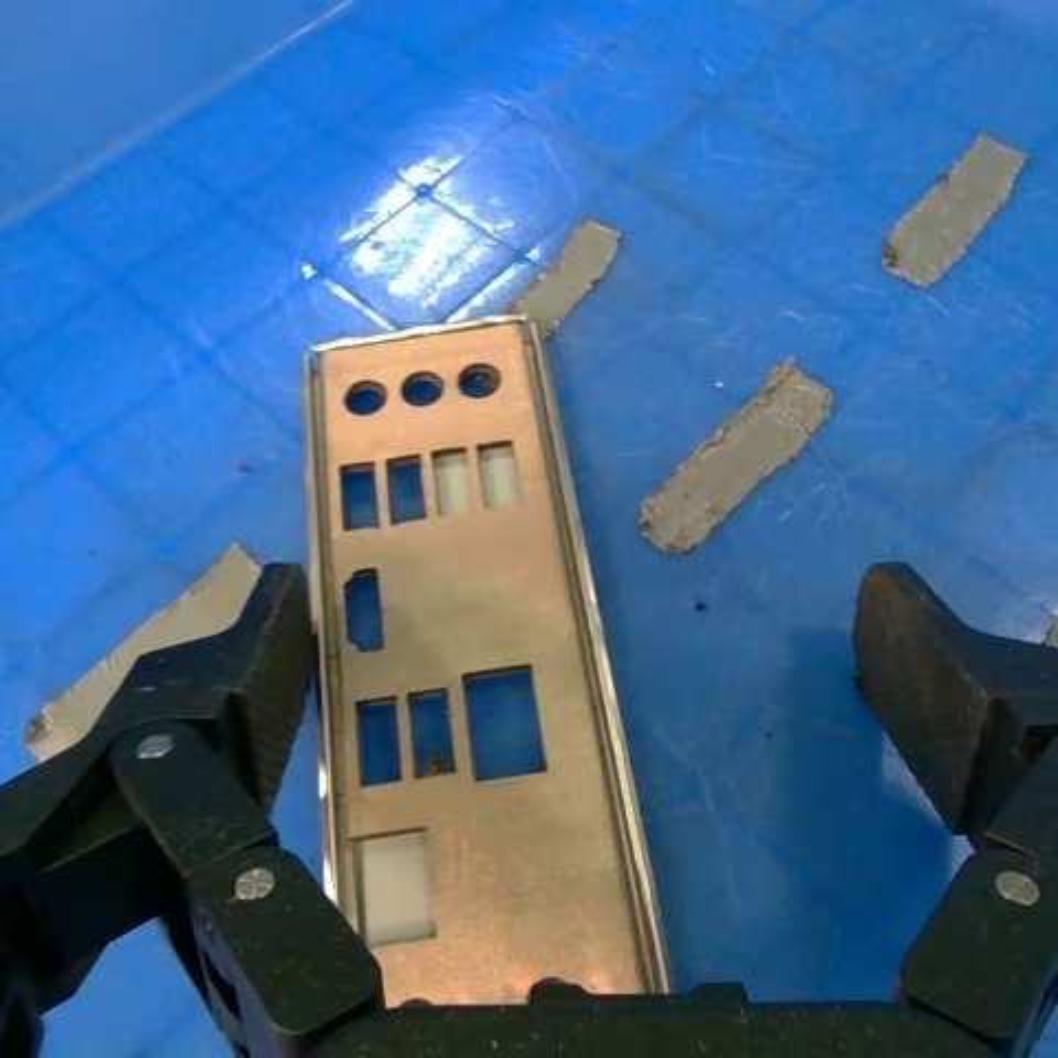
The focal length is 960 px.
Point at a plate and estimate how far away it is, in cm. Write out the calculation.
Position in the image: (468, 684)
Edges: (325, 693), (602, 649)
Apparent size = √((602 − 325)² + (693 − 649)²) = 280 px
Actual size ≈ 4.7 cm
Depth = focal length × actual size ÷ apparent size = 960 × 4.7 ÷ 280 = 16.1 cm
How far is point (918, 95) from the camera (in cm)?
22.1
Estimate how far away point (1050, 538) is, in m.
0.167
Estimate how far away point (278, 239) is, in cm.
21.6
